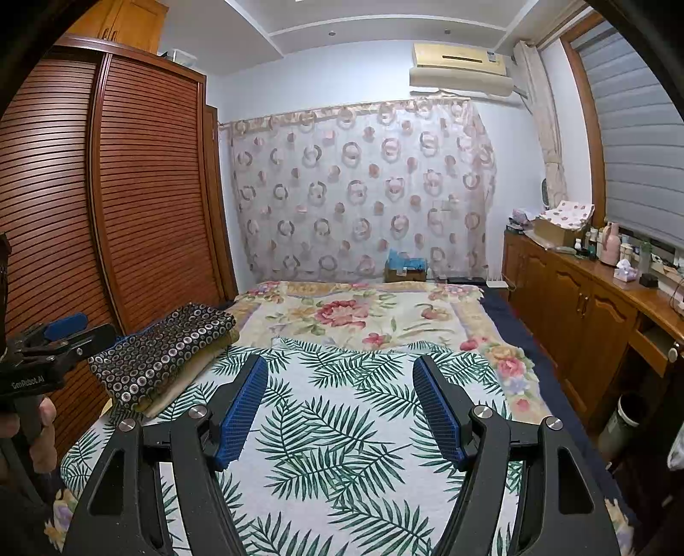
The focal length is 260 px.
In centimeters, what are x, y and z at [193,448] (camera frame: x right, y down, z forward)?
(-4.1, 4.4, 5.9)

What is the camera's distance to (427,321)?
1.02m

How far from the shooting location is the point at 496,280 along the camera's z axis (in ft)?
6.55

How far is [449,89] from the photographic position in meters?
1.54

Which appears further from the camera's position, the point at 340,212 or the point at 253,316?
the point at 340,212

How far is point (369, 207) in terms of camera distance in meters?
2.05

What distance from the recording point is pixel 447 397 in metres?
0.09

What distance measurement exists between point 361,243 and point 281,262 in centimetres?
73.0

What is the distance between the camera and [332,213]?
83.56 inches

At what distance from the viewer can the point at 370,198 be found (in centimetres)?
202.6

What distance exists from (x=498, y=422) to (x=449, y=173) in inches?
84.62

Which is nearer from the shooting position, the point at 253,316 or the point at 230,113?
the point at 253,316

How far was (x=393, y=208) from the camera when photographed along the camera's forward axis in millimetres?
2020

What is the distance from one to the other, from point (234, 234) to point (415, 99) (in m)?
1.96

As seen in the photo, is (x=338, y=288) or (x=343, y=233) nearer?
(x=338, y=288)

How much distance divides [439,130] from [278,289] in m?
1.68

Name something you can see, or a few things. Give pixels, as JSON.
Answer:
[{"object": "tan folded cloth", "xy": [187, 377]}, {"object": "floral blanket", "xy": [364, 312]}, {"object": "air conditioner", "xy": [460, 71]}, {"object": "wooden cabinet", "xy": [586, 308]}]

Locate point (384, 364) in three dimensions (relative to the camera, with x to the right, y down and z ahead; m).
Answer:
(0.067, 0.106, 0.397)
